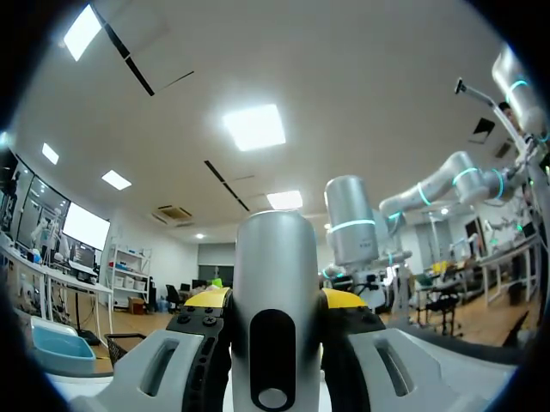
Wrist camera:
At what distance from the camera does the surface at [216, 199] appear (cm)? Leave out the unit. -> 341.2
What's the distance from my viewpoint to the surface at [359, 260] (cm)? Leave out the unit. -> 31.2
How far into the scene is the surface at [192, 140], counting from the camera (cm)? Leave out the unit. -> 201.3
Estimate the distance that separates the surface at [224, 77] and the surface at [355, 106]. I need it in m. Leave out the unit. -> 1.407
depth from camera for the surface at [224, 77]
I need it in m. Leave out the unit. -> 1.318
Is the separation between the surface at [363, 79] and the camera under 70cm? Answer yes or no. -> no
